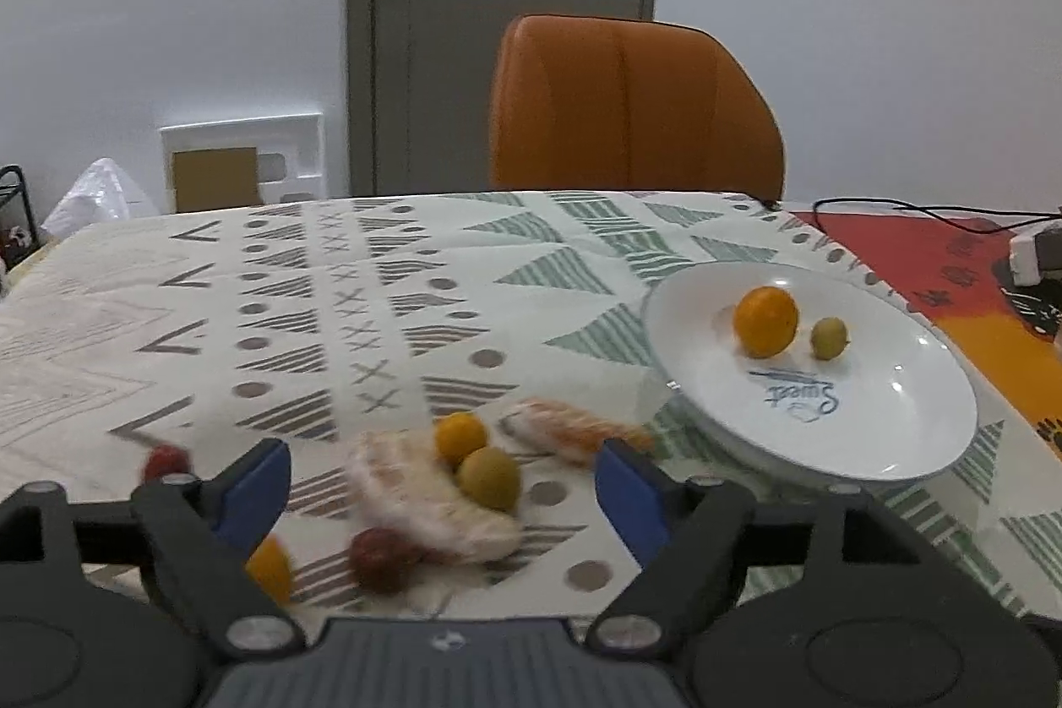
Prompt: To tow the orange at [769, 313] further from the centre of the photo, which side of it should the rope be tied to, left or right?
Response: Right

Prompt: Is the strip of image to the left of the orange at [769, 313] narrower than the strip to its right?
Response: No

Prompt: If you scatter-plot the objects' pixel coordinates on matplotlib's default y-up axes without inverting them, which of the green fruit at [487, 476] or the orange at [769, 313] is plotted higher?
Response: The green fruit

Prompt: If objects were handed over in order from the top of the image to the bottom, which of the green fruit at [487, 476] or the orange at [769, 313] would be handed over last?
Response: The green fruit

